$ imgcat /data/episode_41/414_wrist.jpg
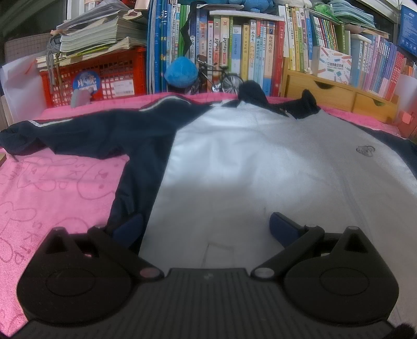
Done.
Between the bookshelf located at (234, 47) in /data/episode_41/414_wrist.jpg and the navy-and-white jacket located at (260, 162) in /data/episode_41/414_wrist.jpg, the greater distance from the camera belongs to the bookshelf.
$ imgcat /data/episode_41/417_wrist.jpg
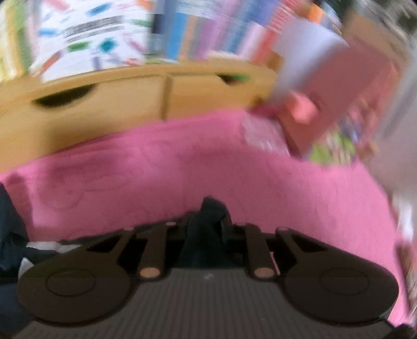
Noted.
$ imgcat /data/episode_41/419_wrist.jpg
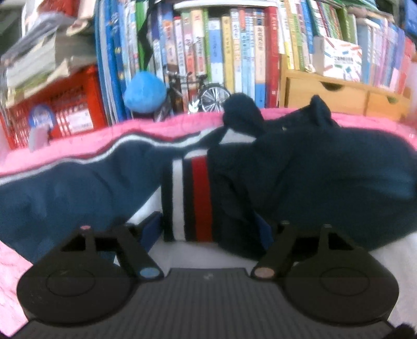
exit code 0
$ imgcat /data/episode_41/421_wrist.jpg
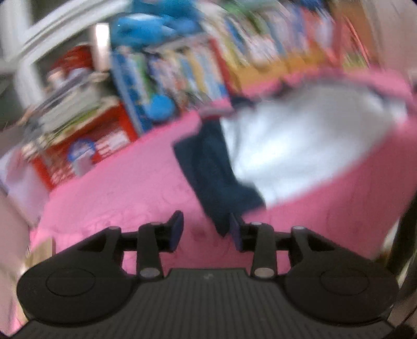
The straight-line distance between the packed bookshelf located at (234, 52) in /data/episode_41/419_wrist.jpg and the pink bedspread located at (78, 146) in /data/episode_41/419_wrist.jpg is 34.9 cm.
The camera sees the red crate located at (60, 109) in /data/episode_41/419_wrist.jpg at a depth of 31.0 cm.
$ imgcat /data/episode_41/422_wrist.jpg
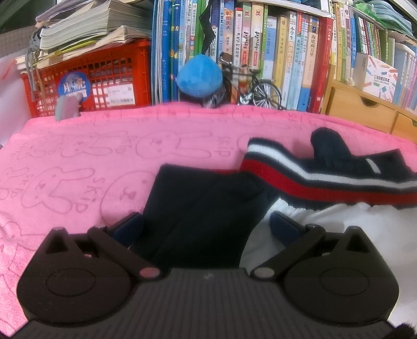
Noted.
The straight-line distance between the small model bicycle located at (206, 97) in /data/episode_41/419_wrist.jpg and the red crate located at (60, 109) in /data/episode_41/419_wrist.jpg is 31.3 cm.
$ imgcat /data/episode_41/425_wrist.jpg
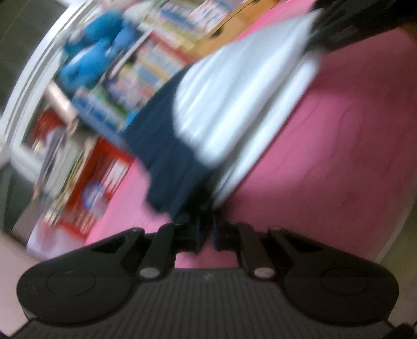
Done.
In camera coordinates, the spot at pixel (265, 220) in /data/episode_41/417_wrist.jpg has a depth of 17.6 cm.
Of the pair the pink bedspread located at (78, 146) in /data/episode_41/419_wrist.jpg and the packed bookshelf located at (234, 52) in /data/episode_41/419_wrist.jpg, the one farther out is the packed bookshelf.
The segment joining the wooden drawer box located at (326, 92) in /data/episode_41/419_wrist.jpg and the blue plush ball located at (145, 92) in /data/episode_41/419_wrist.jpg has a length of 35.8 cm.
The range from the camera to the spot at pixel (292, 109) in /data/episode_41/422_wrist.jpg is 39.4 cm.
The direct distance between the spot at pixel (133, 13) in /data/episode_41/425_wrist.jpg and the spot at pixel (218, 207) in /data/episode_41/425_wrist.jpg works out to 71.9 cm.
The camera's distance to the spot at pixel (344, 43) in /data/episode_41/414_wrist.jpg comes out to 39.7 cm.
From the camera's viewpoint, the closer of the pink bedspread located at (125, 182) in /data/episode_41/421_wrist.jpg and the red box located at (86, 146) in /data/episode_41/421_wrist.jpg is the pink bedspread.
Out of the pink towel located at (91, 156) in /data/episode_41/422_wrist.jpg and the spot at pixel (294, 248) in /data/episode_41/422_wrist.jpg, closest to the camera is the spot at pixel (294, 248) in /data/episode_41/422_wrist.jpg.
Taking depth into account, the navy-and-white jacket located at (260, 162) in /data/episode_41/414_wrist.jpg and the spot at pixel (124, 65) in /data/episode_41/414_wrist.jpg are 41.9 cm apart.
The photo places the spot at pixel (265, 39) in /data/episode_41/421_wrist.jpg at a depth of 57.1 cm.
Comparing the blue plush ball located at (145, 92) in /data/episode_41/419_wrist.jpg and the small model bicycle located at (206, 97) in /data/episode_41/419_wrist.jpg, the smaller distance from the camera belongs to the blue plush ball.
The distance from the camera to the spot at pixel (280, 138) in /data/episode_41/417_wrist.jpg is 28.0 cm.
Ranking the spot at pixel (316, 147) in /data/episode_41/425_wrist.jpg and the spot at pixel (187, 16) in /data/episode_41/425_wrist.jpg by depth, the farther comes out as the spot at pixel (187, 16) in /data/episode_41/425_wrist.jpg.
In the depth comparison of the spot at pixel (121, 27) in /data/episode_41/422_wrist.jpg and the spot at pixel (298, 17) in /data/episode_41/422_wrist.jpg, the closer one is the spot at pixel (121, 27) in /data/episode_41/422_wrist.jpg.
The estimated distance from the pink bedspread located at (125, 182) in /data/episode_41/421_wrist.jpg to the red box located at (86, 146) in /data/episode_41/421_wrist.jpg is 25.9 cm.
